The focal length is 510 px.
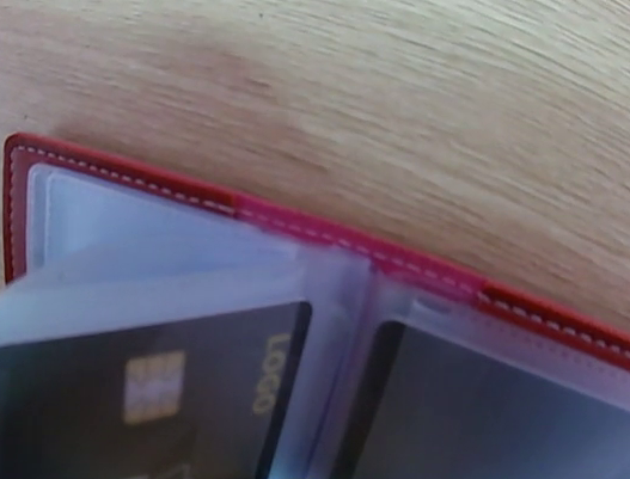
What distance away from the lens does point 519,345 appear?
7.1 centimetres

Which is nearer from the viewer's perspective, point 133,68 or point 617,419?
point 617,419

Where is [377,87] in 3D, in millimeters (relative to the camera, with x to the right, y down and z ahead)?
(10, -23, 75)

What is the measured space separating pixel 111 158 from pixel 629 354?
3.82 inches

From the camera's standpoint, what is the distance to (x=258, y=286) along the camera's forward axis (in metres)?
0.073

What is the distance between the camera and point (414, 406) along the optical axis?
80 millimetres

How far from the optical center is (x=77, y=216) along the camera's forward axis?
0.095 meters

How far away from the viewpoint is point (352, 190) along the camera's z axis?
8.0cm

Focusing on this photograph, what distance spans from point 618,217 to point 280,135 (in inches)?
2.23

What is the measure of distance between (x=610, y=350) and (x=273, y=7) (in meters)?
0.077

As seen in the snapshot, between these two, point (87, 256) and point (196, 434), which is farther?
point (87, 256)

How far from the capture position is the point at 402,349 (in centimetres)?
7.8

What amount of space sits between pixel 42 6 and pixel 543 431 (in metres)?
0.131

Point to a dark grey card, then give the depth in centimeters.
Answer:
(120, 417), 6.0 centimeters

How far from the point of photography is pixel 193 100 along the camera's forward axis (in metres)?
0.086

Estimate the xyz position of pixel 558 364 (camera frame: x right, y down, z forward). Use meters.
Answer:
(0.038, 0.019, 0.069)

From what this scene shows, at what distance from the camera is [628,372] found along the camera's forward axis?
0.065 m
